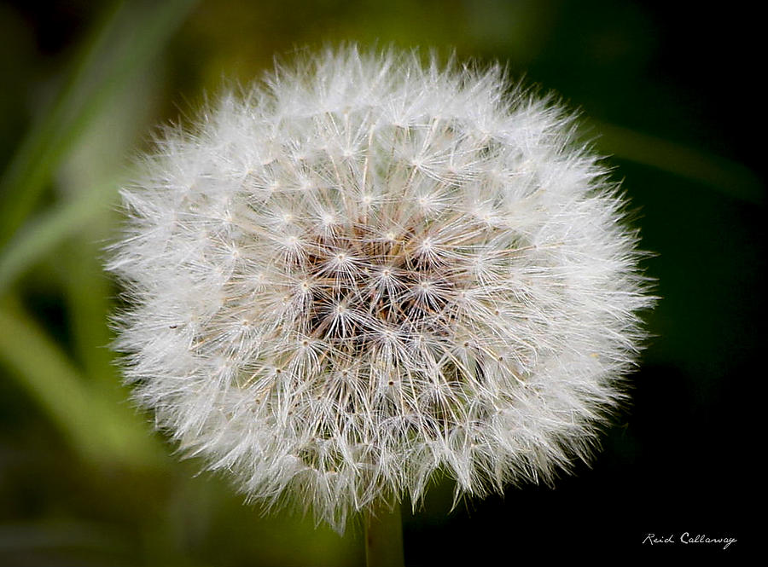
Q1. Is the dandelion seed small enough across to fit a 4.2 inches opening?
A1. yes

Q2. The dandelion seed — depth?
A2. It's about 3.4 inches away.

